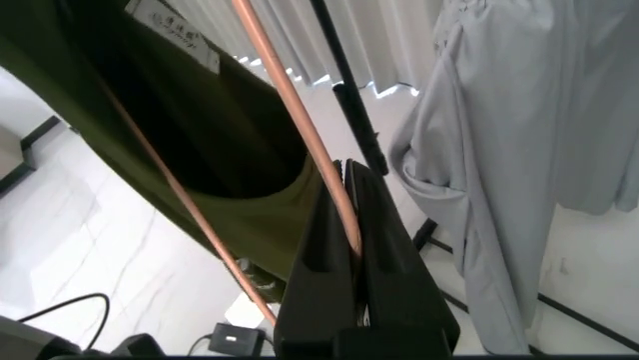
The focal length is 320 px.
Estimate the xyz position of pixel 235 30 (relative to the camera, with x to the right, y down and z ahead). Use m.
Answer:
(-0.561, -1.038, 2.242)

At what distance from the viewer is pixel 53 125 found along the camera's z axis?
2.998 metres

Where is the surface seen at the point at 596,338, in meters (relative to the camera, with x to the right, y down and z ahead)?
(0.730, 0.414, 0.813)

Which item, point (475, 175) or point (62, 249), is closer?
point (475, 175)

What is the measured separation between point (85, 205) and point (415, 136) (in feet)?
8.446

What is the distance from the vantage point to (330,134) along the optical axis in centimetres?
169.8

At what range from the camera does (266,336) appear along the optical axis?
1.161m

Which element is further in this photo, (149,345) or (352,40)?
(352,40)

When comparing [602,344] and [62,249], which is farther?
[62,249]

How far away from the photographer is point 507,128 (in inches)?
9.68

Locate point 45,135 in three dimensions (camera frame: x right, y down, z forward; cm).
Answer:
(-254.7, -40.6, 299.9)

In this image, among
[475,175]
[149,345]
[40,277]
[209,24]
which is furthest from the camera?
[209,24]

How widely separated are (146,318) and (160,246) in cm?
38.4

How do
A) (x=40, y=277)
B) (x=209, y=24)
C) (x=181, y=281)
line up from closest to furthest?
(x=181, y=281), (x=40, y=277), (x=209, y=24)

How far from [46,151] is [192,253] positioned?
2.569 m

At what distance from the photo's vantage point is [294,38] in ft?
5.846

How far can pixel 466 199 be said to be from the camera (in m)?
0.276

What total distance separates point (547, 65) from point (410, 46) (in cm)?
133.9

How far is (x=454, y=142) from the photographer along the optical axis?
24.7cm

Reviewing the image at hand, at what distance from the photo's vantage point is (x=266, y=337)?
1.158 meters

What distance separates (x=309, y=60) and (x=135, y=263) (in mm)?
1473

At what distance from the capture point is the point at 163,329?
4.459 feet

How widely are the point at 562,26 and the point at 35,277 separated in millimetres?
2607
